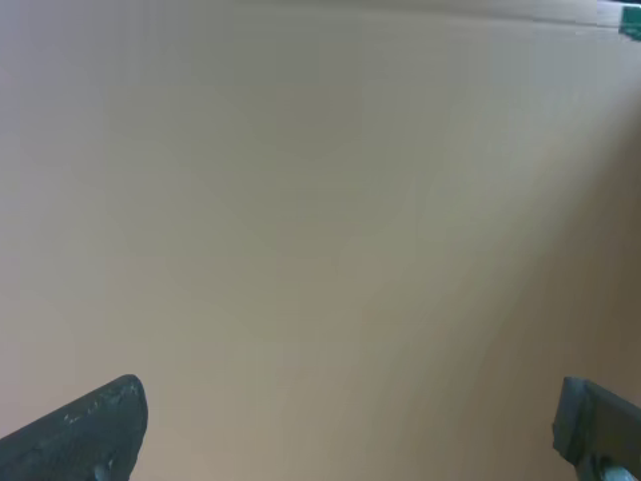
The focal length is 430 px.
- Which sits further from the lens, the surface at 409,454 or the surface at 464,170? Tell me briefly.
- the surface at 409,454
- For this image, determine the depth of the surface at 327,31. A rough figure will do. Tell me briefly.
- Approximately 527 millimeters.
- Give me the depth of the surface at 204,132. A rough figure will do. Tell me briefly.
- Roughly 554 millimeters from the viewpoint.
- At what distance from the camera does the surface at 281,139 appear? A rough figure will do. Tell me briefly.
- Roughly 553 millimeters.
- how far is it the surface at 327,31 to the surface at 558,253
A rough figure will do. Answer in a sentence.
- I get 424 millimeters.
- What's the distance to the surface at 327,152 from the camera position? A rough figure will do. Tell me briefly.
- Estimated at 555 millimeters.
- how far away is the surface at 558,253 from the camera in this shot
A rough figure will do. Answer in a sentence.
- The surface at 558,253 sits about 573 millimeters away.
